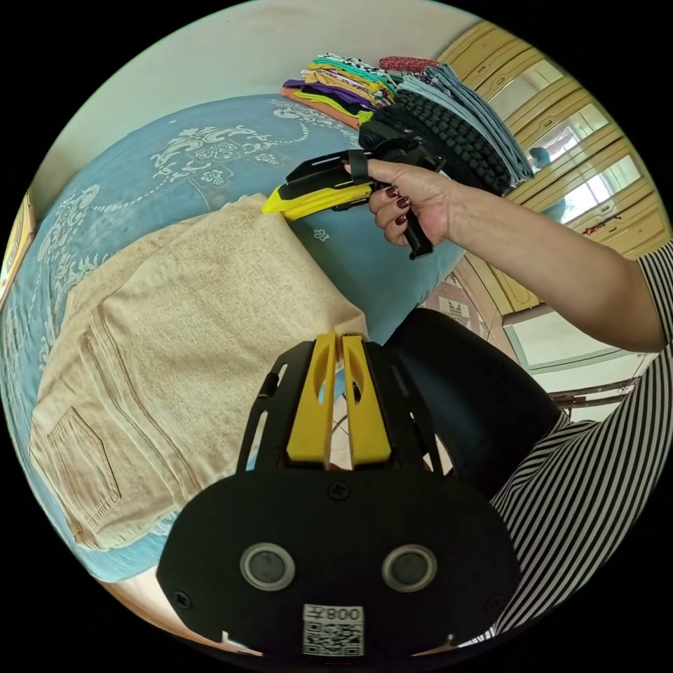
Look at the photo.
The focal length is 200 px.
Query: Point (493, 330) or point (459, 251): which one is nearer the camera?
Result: Point (459, 251).
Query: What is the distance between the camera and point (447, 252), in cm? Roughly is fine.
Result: 42 centimetres.
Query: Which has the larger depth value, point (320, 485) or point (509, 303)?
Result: Point (509, 303).
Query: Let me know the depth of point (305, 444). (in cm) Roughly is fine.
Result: 7 centimetres.
